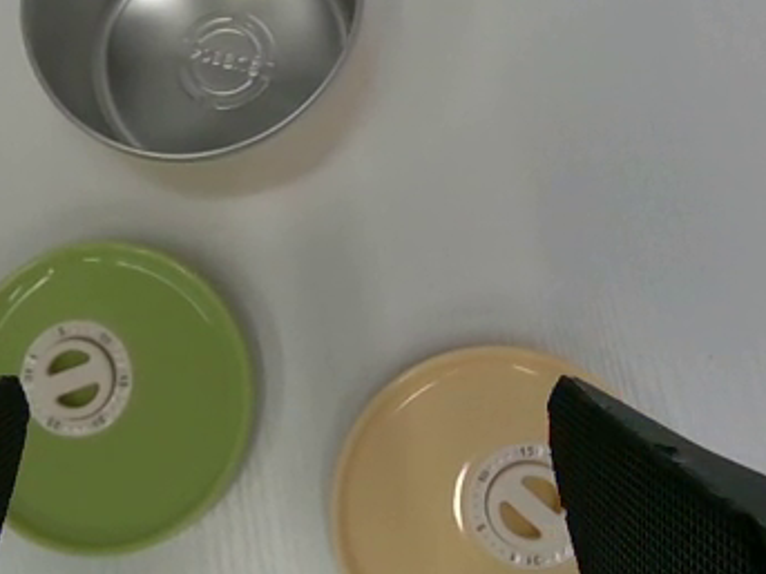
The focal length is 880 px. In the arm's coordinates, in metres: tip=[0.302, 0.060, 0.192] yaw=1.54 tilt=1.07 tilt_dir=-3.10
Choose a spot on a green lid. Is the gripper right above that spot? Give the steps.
Green lid: pixel (103, 398)
Spot straight below the gripper: (346, 420)
Gap right in the image ~ -0.089 m
Gap up in the image ~ 0.007 m
Image right, in the arm's axes = (cos(yaw), sin(yaw)) = (cos(1.54), sin(1.54)) = (0.031, 1.000)
Image up, in the arm's axes = (-sin(yaw), cos(yaw)) = (-1.000, 0.031)
Move = gap right * image right + gap up * image up = -0.089 * (0.031, 1.000) + 0.007 * (-1.000, 0.031) = (-0.010, -0.089) m
Target = tip + move = (0.302, 0.060) + (-0.010, -0.089) = (0.292, -0.029) m
Distance to move = sqrt((-0.010)**2 + (-0.089)**2) = 0.090 m
Lined up (within 0.02 m)? 0.090 >= 0.02, so no
